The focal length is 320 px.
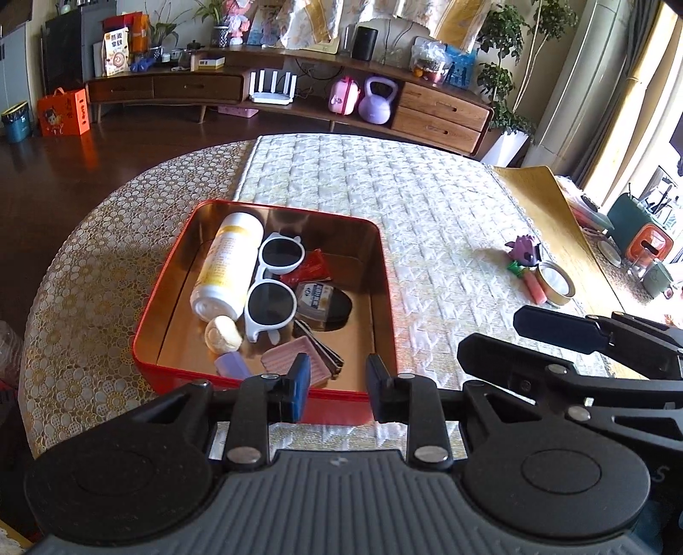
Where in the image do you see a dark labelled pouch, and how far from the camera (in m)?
(320, 299), 0.281 m

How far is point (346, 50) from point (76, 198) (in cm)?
161.1

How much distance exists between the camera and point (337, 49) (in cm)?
145.0

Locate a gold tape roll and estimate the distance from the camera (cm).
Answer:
(555, 284), 38.4 cm

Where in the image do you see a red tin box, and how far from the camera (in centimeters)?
[386,299], 25.0 centimeters

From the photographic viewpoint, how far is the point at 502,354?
11.4 cm

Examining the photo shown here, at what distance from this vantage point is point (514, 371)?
10.8 cm

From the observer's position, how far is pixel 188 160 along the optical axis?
45.0 cm

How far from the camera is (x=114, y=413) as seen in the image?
19.6 centimetres

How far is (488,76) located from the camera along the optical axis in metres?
1.406

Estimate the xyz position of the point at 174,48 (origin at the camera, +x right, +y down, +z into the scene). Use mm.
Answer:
(-1041, -1503, 1418)

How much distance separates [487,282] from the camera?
1.247 ft

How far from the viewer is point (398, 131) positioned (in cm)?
156.2

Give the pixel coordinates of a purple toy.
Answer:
(525, 250)

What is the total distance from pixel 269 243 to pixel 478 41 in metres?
1.811

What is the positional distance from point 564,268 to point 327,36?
1.662 meters

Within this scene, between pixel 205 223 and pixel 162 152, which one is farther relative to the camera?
pixel 162 152

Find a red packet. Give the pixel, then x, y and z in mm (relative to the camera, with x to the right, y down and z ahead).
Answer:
[310,267], at (-26, -16, 298)

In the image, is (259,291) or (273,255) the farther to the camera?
(273,255)

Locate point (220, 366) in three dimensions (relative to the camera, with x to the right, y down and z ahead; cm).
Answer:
(-8.6, 6.0, 21.8)

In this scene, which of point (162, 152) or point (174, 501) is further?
point (162, 152)

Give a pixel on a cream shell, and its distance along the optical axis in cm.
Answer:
[222,335], 22.8 cm

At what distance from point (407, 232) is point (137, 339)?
1.120ft
